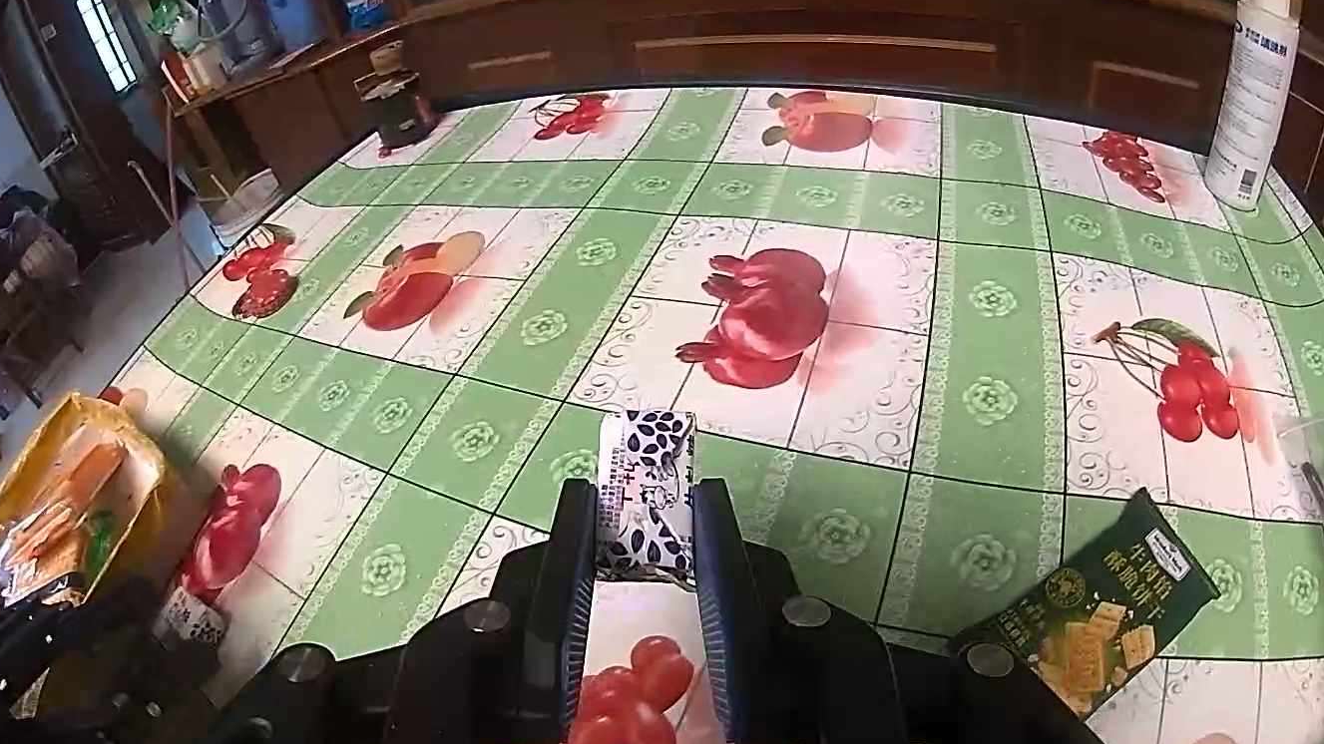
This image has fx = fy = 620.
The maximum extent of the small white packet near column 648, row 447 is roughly 3 centimetres.
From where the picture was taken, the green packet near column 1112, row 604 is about 13 centimetres away.
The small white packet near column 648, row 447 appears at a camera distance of 12 centimetres.
